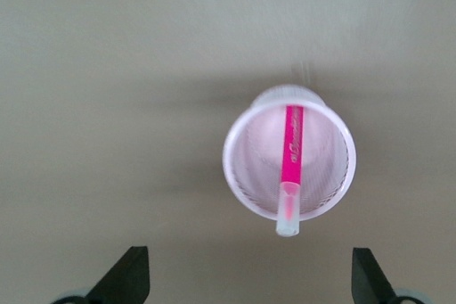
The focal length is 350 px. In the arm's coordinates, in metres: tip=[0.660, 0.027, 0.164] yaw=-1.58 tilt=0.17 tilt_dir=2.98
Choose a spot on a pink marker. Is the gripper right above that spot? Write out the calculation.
Pink marker: at (289, 190)
Where the gripper would land: (266, 148)
Offset right in the picture ≈ 0.020 m
Offset up in the picture ≈ -0.007 m
Picture right, in the arm's axes = (cos(yaw), sin(yaw)) = (cos(-1.58), sin(-1.58)) = (-0.009, -1.000)
Picture up, in the arm's axes = (-sin(yaw), cos(yaw)) = (1.000, -0.009)
Move = offset right * picture right + offset up * picture up = 0.020 * (-0.009, -1.000) + (-0.007) * (1.000, -0.009) = (-0.007, -0.020) m
Target = tip + move = (0.660, 0.027) + (-0.007, -0.020) = (0.653, 0.007) m
Distance to move = sqrt((-0.007)^2 + (-0.020)^2) = 0.021 m
Lined up (within 0.02 m)? 0.021 >= 0.02, so no
